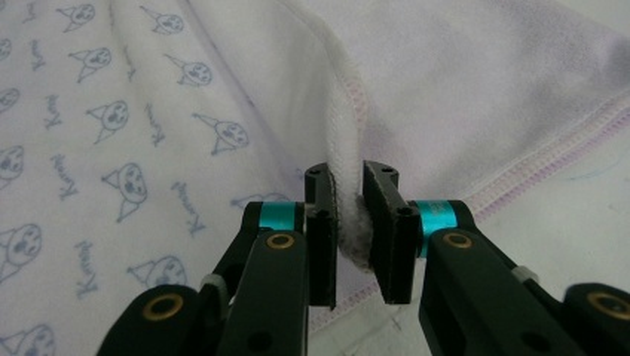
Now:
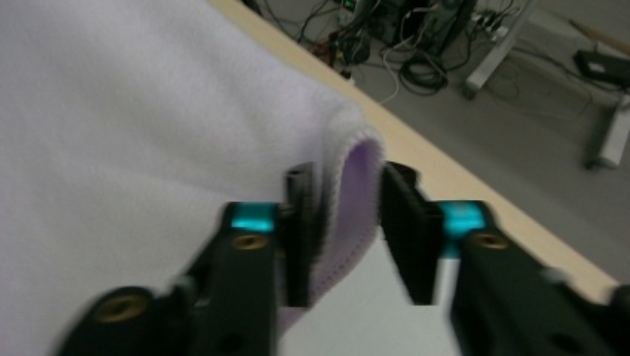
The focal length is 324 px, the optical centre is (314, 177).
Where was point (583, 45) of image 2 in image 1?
out of view
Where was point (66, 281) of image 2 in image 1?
[250, 49]
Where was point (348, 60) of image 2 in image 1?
out of view
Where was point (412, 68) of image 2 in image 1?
out of view
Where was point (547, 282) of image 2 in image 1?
on the gripper
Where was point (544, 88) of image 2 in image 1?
out of view
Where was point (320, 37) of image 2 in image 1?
out of view
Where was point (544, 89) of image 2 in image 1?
out of view
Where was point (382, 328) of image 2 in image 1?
out of view
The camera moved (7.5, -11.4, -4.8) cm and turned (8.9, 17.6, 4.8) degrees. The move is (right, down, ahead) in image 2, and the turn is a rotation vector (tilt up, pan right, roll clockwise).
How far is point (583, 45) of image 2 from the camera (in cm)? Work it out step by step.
Same point in image 1: out of view, so can't triangulate
Estimated depth ≈ 179.6 cm
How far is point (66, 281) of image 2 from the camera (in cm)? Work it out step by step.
Same point in image 1: (250, 49)
Lens distortion: small
With the camera's turn undone = (250, 49) rotated by (-8.9, -17.6, -4.8) degrees = (133, 103)
Shift in y = 103 − 281 = -178 px
Pixels from centre = 103 − 177 = -74 px
Depth = (focal length × move down − pixels from centre × move ahead) ÷ shift = (324 × (-11.4) − (-74) × (-4.8)) ÷ (-178) = (-3693.6 − 355.2) ÷ (-178) = -4048.8 ÷ (-178) = 22.7 cm
